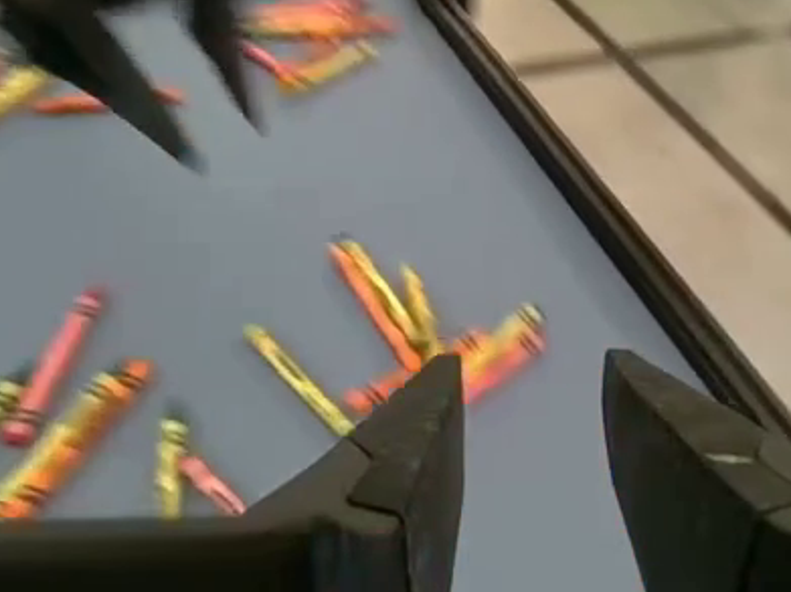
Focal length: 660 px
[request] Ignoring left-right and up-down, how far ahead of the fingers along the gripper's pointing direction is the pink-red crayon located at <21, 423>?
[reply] 15.6cm
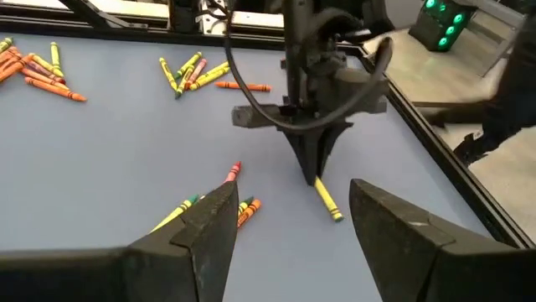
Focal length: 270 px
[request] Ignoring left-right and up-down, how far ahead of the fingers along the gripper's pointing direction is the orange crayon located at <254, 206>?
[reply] 15.6cm
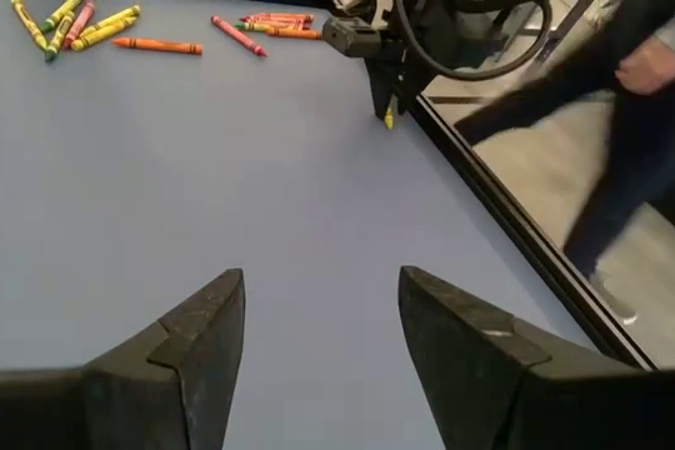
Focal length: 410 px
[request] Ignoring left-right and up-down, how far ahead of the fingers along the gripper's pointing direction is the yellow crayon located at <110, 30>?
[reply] 36.5cm
